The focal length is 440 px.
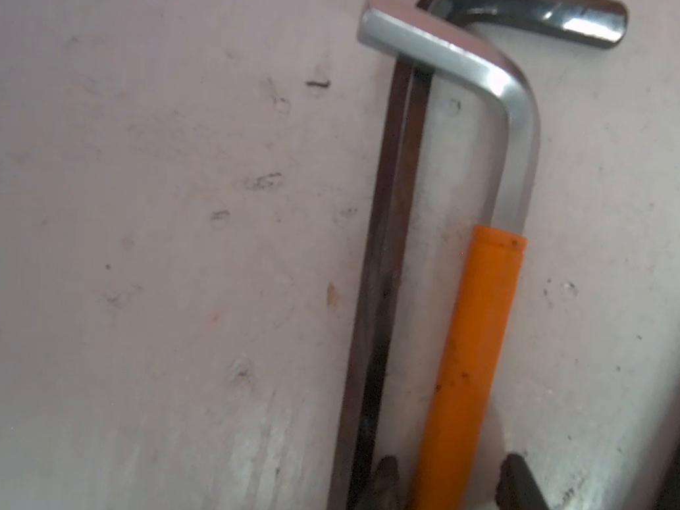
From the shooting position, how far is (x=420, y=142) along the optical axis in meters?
0.093

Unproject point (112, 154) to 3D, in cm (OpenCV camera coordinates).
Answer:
(-4.5, -2.0, 10.5)

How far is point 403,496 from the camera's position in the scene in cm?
10.0

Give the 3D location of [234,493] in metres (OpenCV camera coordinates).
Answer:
(-0.021, 0.048, 0.107)

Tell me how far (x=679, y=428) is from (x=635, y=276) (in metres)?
0.035

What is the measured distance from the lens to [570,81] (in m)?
0.086

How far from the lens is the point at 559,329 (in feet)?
0.298

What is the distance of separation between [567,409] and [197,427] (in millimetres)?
81

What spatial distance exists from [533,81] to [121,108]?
0.087 m

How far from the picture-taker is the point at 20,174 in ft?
0.357

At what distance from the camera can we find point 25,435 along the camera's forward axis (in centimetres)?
11.3

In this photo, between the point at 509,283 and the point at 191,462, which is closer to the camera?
the point at 509,283

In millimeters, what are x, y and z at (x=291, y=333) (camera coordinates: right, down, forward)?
(-9, 16, 102)

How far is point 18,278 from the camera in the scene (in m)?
0.111

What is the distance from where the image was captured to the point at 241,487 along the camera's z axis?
0.349 feet

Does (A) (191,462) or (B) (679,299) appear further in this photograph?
(A) (191,462)

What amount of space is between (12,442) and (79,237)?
4.3 cm

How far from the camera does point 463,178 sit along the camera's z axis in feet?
0.303

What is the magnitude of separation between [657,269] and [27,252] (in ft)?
0.444

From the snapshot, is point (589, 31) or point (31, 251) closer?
point (589, 31)

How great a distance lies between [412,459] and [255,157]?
70 mm
